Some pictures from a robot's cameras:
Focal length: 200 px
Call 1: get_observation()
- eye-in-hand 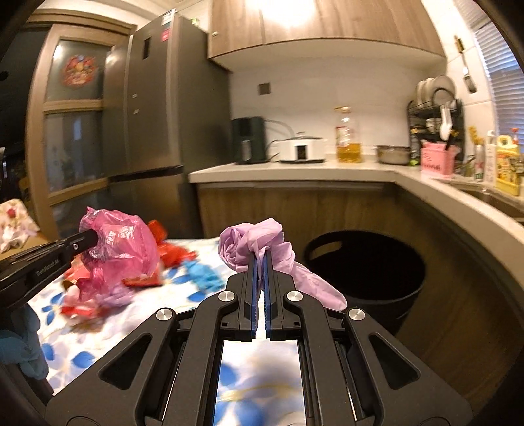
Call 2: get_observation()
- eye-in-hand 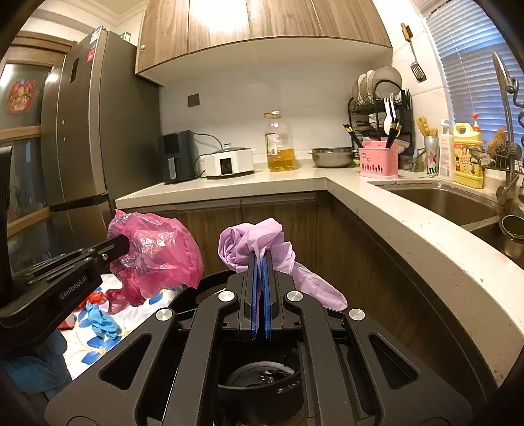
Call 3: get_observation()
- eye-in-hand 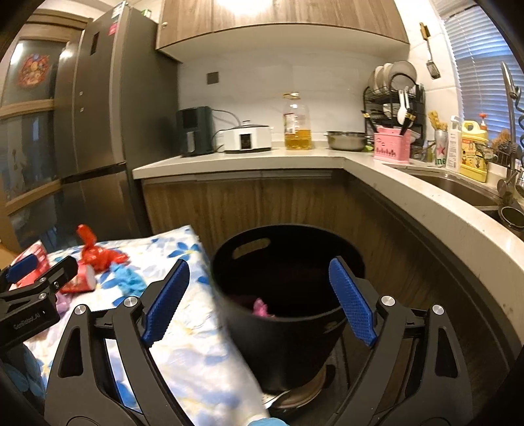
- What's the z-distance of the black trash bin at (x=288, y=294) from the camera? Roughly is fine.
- 40cm
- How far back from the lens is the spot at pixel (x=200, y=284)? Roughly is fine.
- 34cm
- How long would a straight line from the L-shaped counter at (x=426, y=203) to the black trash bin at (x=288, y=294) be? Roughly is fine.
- 33cm
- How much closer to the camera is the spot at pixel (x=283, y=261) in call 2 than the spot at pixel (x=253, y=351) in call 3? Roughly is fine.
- 9cm
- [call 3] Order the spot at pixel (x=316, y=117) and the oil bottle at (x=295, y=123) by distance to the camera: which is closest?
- The oil bottle at (x=295, y=123)
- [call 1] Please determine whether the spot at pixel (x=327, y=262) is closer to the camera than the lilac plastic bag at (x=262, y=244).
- No
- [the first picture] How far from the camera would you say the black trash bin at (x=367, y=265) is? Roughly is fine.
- 38cm
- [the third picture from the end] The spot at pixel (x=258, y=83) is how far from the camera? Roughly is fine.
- 125cm
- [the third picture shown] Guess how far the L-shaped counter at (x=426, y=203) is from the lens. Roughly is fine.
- 23cm
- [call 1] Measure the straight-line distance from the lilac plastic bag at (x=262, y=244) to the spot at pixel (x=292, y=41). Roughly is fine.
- 118cm
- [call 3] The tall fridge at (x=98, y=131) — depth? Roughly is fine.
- 66cm
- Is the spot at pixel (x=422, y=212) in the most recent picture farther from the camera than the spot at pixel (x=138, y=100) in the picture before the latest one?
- No
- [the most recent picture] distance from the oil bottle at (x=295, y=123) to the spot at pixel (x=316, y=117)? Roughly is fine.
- 27cm
